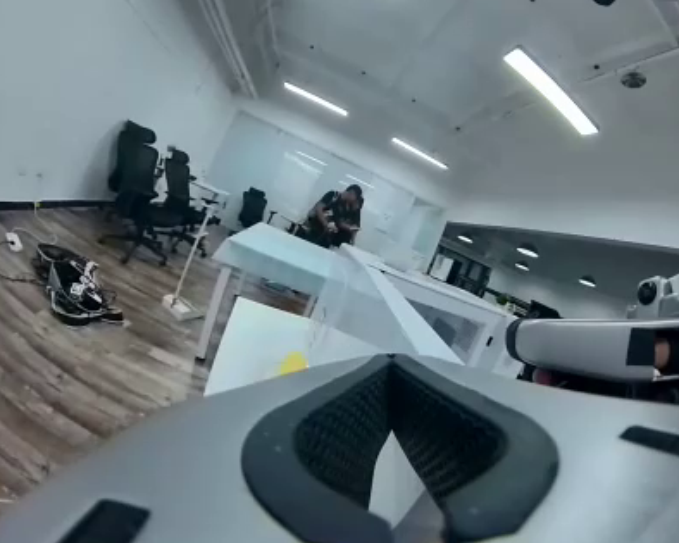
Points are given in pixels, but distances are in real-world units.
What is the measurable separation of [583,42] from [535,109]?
4.814 ft

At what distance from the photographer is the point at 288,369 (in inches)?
18.25

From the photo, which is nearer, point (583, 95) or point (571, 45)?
point (571, 45)

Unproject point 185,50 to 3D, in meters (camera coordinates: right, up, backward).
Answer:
(-2.270, 2.846, -2.624)

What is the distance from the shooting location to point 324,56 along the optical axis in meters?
3.983

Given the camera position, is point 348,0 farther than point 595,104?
Yes

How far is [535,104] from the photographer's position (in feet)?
8.413

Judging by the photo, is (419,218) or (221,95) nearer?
(221,95)

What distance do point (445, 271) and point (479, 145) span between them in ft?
9.529

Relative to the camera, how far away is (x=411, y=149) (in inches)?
176.96

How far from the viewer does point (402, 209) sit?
574.4 cm

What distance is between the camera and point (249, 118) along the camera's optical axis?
503.1cm

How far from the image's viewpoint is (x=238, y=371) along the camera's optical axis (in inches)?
18.13

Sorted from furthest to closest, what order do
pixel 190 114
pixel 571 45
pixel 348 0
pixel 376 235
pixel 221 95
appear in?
pixel 376 235 → pixel 221 95 → pixel 190 114 → pixel 348 0 → pixel 571 45

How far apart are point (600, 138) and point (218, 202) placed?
5.698m

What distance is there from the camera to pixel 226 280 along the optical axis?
143.9 cm

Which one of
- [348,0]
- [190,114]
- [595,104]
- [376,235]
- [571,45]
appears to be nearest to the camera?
[571,45]

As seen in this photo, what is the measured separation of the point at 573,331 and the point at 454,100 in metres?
5.003

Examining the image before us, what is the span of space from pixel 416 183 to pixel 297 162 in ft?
9.065

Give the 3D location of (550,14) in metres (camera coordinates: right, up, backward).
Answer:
(1.940, 2.440, -1.224)

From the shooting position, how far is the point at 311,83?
464.7 centimetres

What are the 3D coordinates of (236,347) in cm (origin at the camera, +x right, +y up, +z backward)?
(-20.8, -15.5, -52.8)

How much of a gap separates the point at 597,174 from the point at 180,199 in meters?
5.539
